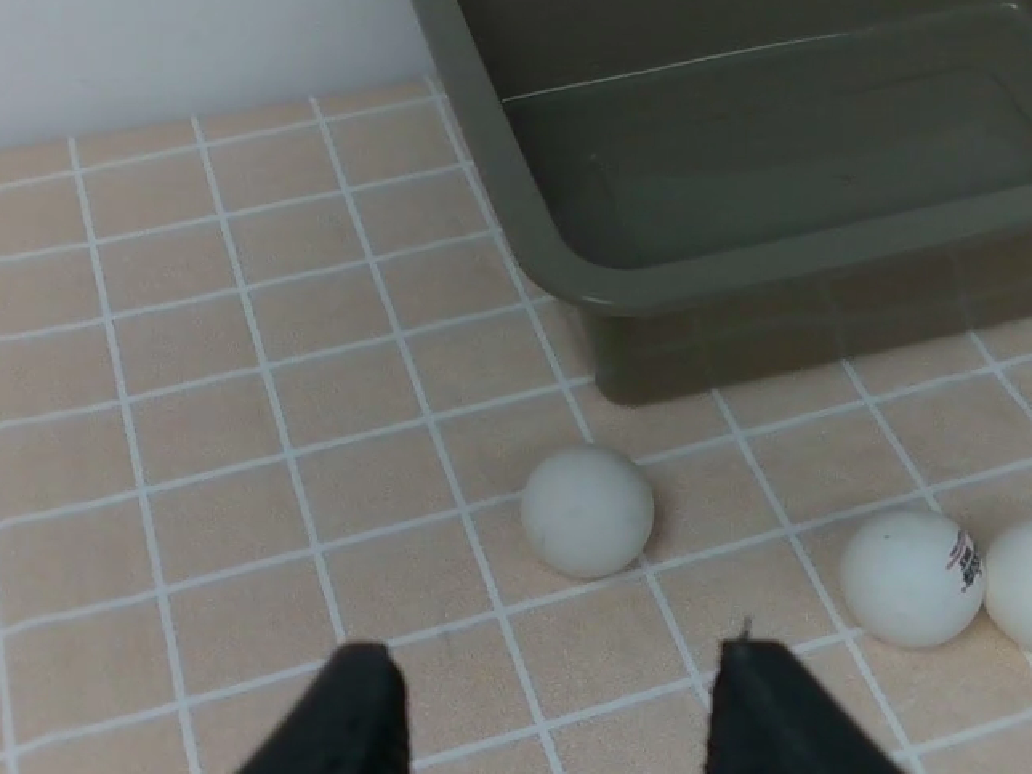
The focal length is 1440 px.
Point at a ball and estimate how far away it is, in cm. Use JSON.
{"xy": [911, 572], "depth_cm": 40.5}
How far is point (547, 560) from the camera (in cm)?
43.3
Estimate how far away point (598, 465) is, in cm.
42.5
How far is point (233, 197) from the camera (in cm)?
55.1
